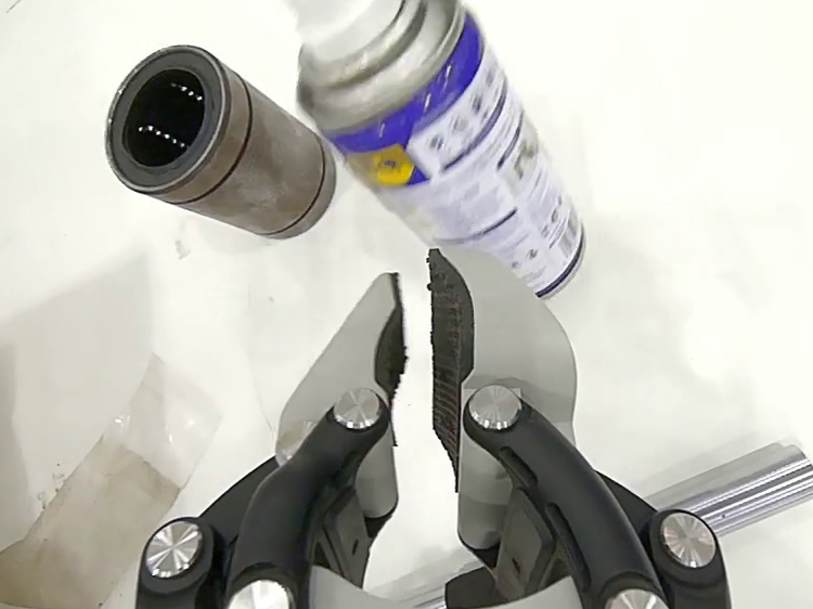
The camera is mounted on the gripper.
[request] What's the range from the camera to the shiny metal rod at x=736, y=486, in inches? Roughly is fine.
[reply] Maybe 6 inches.
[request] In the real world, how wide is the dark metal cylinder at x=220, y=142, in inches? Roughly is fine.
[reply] I'd estimate 2 inches.
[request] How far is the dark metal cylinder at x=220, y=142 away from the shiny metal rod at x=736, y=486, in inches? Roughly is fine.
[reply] approx 8 inches
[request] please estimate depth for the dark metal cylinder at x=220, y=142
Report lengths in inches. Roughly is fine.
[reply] 6 inches, roughly.
